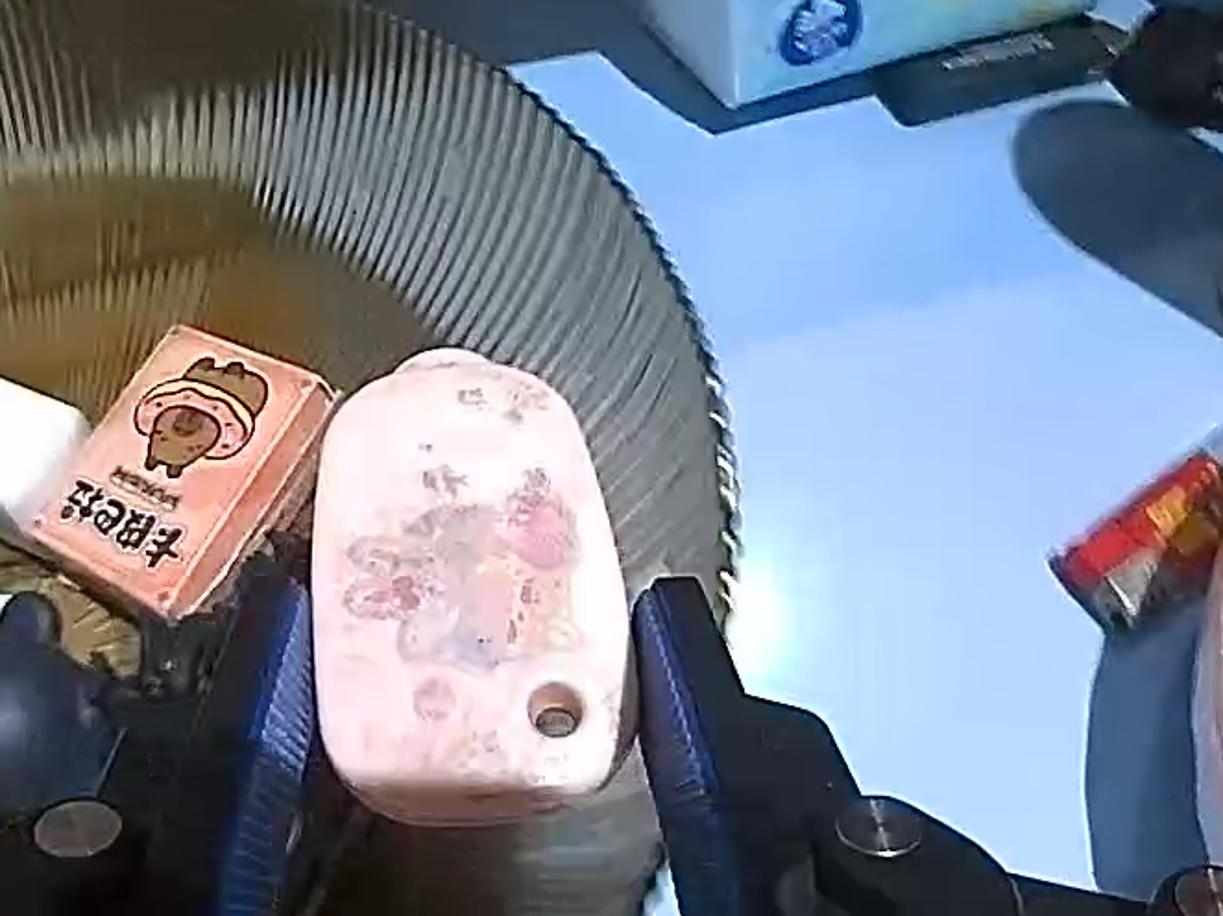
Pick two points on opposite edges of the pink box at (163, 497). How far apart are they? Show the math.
Physical size ≈ 5.9 cm
Edges: (87, 586), (283, 358)
Size in pixels = √((283 - 87)² + (586 - 358)²) = 301 px
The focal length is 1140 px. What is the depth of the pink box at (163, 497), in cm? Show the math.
Depth = focal length × physical size / size in pixels = 1140 × 5.9 / 301 = 22.3 cm
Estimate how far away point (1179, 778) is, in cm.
17.5
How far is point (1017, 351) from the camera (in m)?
0.249
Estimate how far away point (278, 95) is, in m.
0.248
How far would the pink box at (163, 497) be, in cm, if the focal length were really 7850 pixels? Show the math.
Depth = focal length × physical size / size in pixels = 7850 × 5.9 / 301 = 153.9 cm
